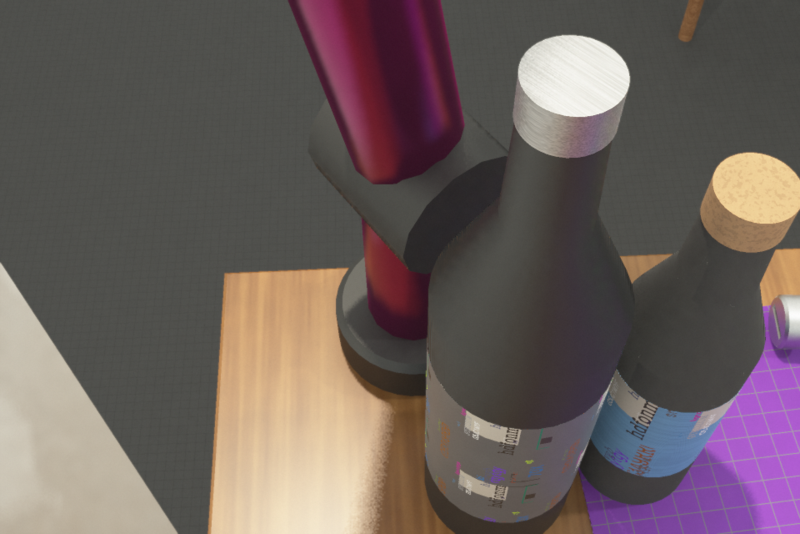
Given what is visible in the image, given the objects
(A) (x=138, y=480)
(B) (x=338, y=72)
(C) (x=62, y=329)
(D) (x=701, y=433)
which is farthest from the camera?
(C) (x=62, y=329)

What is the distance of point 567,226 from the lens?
0.298 meters

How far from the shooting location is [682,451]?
17.65 inches

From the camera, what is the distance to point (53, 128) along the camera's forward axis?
6.219ft

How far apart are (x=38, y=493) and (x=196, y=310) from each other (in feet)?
3.423

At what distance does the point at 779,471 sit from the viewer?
1.693 ft

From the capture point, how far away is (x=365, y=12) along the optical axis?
31.0 centimetres

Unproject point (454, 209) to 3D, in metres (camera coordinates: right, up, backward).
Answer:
(0.023, 0.024, -0.412)

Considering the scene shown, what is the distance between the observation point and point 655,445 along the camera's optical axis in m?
0.442

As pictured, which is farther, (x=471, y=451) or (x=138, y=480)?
(x=138, y=480)

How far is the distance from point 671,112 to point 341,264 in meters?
0.719

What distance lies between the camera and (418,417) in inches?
21.12

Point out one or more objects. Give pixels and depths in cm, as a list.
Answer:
- bottle (530, 306): 32.2 cm

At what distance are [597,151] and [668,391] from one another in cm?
16.2

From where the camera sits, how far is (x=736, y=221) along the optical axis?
0.325 metres

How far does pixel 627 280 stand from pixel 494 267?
61 mm

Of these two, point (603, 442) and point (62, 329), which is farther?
point (62, 329)

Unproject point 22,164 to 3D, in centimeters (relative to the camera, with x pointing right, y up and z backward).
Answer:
(-71.5, 19.3, -184.8)
